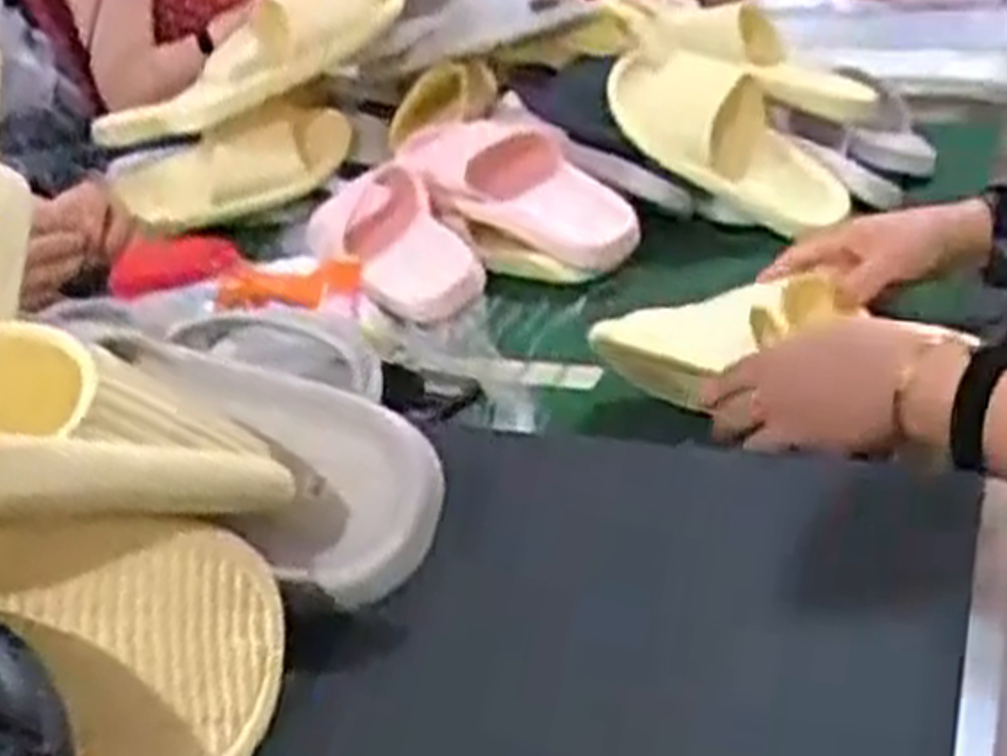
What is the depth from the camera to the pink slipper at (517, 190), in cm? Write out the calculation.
Opposite edges: (435, 125), (603, 275)
True size across the line of sight ≈ 20.1 cm
Size in pixels = √((603 − 435)² + (275 − 125)²) = 225 px
Focal length ≈ 1430 px
Distance from the camera = focal length × true size / size in pixels = 1430 × 20.1 / 225 = 127.7 cm
